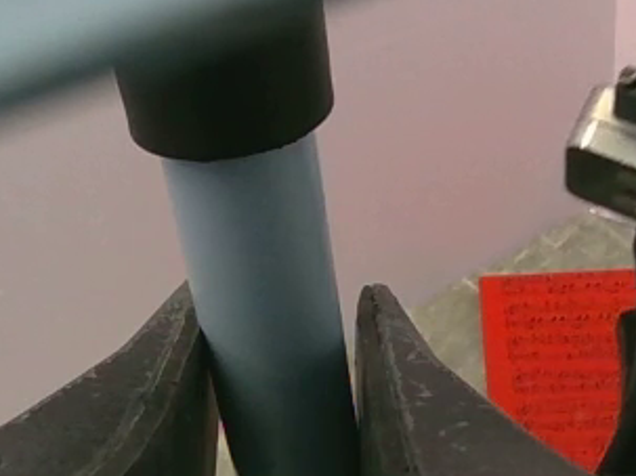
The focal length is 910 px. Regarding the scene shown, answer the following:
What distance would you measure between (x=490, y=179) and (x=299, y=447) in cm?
67.6

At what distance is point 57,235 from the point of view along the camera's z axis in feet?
1.863

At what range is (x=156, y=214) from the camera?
1.981 feet

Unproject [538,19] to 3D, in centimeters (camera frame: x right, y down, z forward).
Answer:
(18.3, -18.2, 74.2)

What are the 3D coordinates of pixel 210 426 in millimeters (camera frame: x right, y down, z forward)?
(-14, 24, 119)

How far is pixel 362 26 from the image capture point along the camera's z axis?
25.16 inches

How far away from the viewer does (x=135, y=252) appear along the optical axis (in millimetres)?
605

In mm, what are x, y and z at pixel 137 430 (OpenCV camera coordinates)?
(-17, 18, 86)

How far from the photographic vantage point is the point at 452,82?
27.99 inches

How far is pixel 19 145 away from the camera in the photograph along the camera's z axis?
53.2 cm

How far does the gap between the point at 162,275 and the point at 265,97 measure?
53.7 centimetres

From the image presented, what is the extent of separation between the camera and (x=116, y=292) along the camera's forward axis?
1.994 feet

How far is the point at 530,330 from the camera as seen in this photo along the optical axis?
720mm

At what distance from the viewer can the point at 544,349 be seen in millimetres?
700

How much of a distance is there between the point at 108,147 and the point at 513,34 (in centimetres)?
35.2

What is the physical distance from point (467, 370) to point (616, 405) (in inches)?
4.44

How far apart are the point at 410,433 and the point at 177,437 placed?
25 mm
